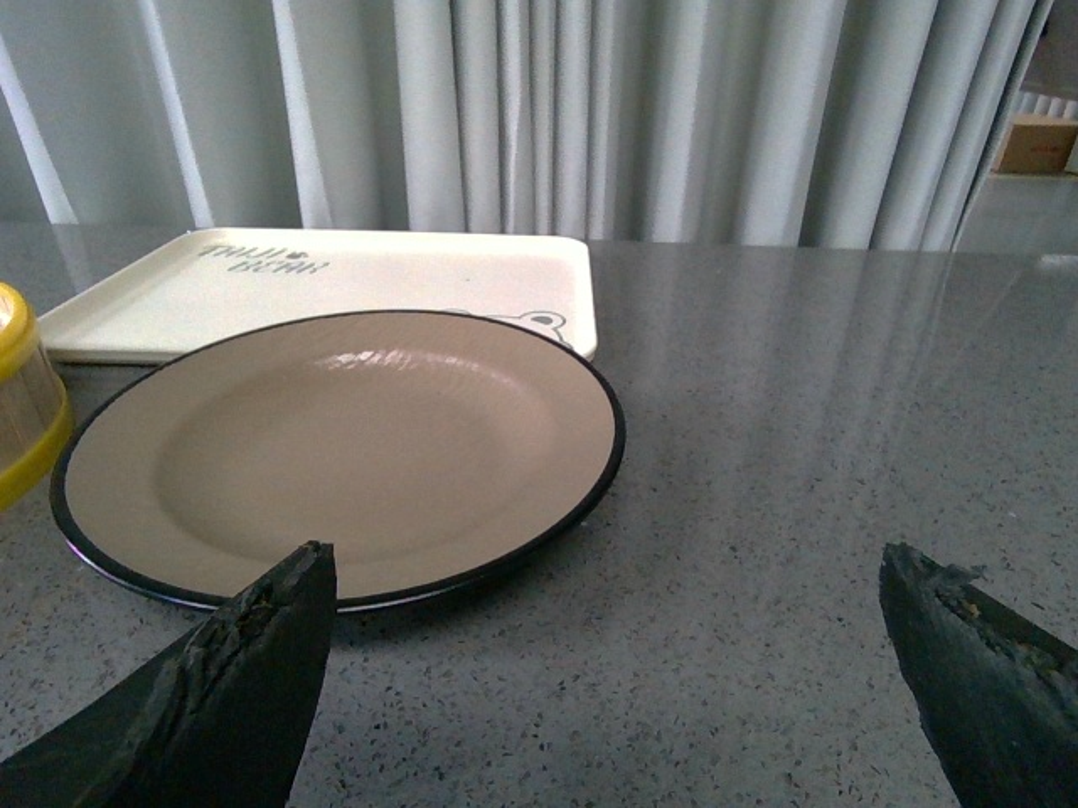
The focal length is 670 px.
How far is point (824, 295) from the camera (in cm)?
57.1
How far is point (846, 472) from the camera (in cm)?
34.4
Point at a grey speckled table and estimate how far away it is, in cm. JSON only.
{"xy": [809, 472], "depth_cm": 34.3}
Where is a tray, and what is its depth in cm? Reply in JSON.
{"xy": [337, 280], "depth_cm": 57.2}
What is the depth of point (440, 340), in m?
0.367
